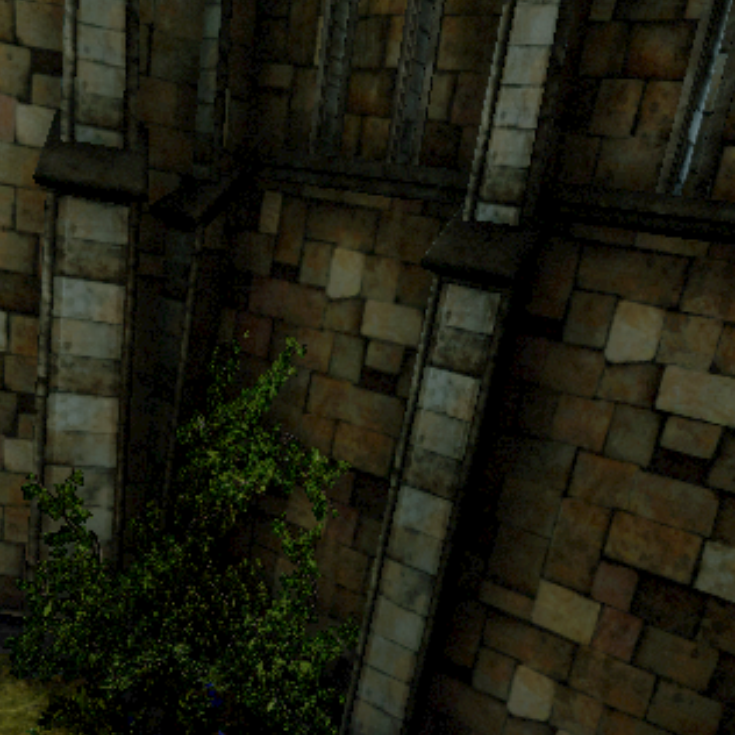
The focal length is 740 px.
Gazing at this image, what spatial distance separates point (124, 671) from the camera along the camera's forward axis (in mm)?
7928

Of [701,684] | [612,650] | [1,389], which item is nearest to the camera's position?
[701,684]

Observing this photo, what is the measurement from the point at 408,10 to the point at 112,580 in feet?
21.3

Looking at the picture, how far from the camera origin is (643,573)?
6.20 m

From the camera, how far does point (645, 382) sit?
6.31m

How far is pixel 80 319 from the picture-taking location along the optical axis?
8028 millimetres

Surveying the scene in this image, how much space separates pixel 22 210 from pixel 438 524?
18.2ft

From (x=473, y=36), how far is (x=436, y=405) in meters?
3.35

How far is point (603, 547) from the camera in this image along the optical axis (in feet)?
21.0

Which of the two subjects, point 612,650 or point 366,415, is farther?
point 366,415

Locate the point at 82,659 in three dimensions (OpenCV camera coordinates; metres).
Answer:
(-3.02, 3.14, 7.61)

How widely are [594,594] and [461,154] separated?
4268 millimetres

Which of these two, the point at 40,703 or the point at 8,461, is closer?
the point at 40,703

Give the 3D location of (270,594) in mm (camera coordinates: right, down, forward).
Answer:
(-1126, 2708, 8448)

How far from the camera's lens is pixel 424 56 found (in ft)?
25.6

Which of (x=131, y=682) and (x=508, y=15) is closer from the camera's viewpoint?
(x=508, y=15)

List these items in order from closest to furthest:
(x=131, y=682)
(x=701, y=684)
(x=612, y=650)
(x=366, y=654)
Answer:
(x=701, y=684) < (x=612, y=650) < (x=366, y=654) < (x=131, y=682)

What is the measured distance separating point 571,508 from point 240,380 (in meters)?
4.13

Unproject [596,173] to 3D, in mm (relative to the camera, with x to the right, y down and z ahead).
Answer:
(1980, -1588, 6677)

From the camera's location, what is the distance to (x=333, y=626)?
7.58 m

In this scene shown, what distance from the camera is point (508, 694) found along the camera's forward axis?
6798 millimetres

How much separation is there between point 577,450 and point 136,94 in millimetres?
5629

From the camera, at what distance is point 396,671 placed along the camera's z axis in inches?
273
